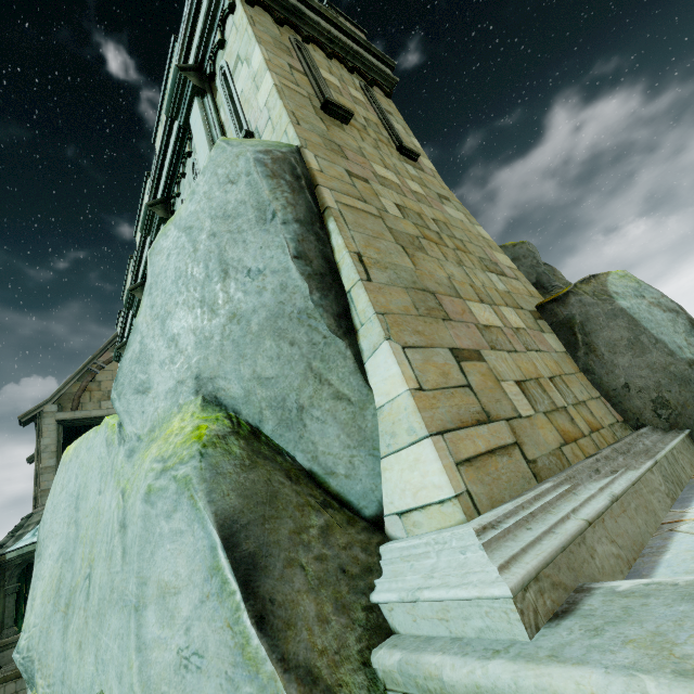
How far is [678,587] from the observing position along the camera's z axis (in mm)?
1257

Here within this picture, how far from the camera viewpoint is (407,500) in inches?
84.2

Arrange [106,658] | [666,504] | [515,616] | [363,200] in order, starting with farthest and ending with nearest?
[363,200], [666,504], [106,658], [515,616]

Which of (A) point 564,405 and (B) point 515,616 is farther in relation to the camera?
(A) point 564,405

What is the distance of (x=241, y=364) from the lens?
270cm

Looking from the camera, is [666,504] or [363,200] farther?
[363,200]

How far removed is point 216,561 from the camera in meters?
1.75

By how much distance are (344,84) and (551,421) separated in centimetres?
658

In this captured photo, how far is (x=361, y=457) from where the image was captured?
7.82 ft

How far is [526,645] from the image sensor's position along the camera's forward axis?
1.24m

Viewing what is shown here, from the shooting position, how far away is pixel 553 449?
2756mm

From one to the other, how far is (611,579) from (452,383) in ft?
4.35

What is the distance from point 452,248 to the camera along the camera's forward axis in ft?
14.6

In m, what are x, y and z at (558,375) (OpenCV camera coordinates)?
(2.31, 0.31, 3.78)

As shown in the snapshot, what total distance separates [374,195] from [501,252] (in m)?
2.79

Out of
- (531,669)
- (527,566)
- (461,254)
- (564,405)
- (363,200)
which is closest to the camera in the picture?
(531,669)

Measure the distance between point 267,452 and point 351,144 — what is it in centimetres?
435

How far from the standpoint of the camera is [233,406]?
2.65m

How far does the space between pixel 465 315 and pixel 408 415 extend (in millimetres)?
1635

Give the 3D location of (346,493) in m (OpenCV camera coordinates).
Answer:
(0.00, 1.00, 2.36)

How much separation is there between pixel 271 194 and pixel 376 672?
3332 mm

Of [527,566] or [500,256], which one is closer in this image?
[527,566]

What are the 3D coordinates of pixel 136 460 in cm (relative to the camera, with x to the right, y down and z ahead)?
(-160, 86, 262)
